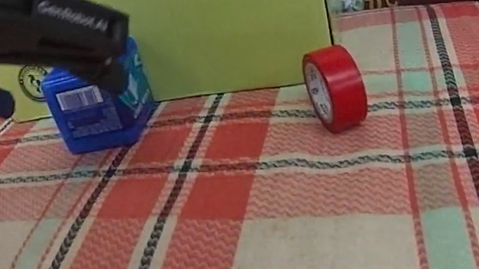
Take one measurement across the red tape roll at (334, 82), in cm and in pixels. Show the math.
True size ~ 4.6 cm
Edge pixels: (322, 48), (349, 128)
Size in the image = sqrt((349 - 322)**2 + (128 - 48)**2) = 84 px
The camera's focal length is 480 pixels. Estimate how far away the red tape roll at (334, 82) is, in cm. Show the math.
Distance from the camera = focal length * true size / size in the image = 480 * 4.6 / 84 = 26.3 cm
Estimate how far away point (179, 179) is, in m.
0.26
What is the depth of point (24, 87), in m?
0.34
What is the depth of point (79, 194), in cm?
25.9
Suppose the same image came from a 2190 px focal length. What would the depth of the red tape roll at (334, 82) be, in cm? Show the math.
Distance from the camera = focal length * true size / size in the image = 2190 * 4.6 / 84 = 119.9 cm
